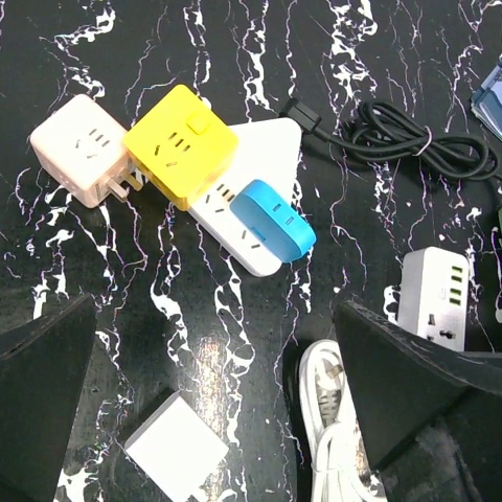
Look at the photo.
> From this photo, how wide is the blue adapter at (274, 218)? Give it in centimetres.
approximately 6.2 centimetres
> depth from camera for the white triangular strip at (258, 167)
Give it in centimetres.
approximately 33.9 centimetres
> Tell me the distance between the camera and the blue adapter at (274, 218). Give it in centimetres.
approximately 28.2 centimetres
> Depth to the pink adapter at (77, 146), please. Give it in centimetres.
approximately 29.4 centimetres
> Tell me the distance from the viewpoint to the yellow adapter at (180, 141). Give it in centimetres.
approximately 27.6 centimetres
> Along the viewing direction, how far away is the small white cube adapter at (175, 452)? Give it in centimetres.
approximately 29.2 centimetres
